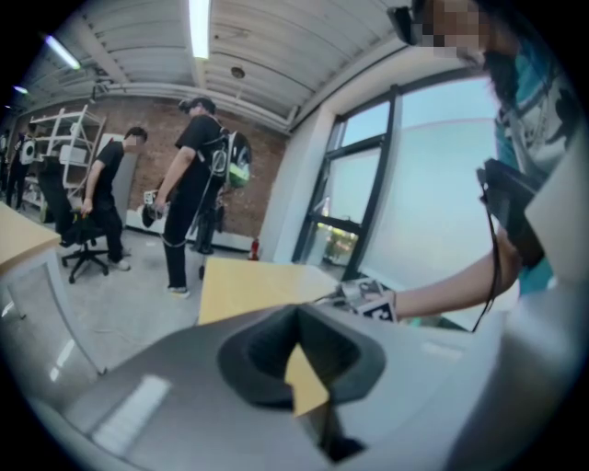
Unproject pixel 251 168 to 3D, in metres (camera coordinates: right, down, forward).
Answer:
(-0.845, -1.261, 2.436)

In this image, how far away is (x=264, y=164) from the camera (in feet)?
8.228

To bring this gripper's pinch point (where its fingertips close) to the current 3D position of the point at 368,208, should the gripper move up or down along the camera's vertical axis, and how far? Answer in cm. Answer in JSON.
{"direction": "up", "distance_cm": 26.1}

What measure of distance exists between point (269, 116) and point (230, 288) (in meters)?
2.637

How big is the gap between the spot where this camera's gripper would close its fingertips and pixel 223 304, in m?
0.340

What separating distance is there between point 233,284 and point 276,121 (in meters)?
2.714

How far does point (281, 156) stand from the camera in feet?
8.494

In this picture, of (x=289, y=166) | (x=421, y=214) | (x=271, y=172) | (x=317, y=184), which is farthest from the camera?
(x=271, y=172)

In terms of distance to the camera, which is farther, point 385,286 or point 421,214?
point 385,286

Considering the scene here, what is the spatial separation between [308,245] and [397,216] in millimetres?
1211

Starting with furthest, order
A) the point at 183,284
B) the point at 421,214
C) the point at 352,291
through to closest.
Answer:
1. the point at 183,284
2. the point at 421,214
3. the point at 352,291

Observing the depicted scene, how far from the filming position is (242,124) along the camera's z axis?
2.118 m

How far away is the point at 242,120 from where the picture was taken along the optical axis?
82.40 inches

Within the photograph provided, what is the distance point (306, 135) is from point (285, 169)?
0.652 meters

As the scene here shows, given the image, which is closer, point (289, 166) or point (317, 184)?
point (317, 184)

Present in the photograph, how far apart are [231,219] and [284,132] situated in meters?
2.013

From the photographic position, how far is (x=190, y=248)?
207.7cm

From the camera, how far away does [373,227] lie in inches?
39.43

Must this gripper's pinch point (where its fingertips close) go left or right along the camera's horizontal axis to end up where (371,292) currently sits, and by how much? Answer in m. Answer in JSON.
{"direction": "right", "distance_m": 0.152}

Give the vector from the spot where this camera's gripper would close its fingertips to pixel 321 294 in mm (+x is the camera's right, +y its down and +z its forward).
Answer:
(100, 200, 441)

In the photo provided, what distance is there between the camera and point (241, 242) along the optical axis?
2.680m

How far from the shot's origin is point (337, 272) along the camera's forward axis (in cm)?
145.0

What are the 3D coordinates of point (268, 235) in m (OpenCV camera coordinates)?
(-0.463, 0.005, 2.281)

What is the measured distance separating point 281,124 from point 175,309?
3.012m

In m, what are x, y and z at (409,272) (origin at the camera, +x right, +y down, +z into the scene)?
(0.758, 0.256, 0.764)

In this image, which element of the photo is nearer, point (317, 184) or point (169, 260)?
point (169, 260)

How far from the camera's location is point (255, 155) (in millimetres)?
2393
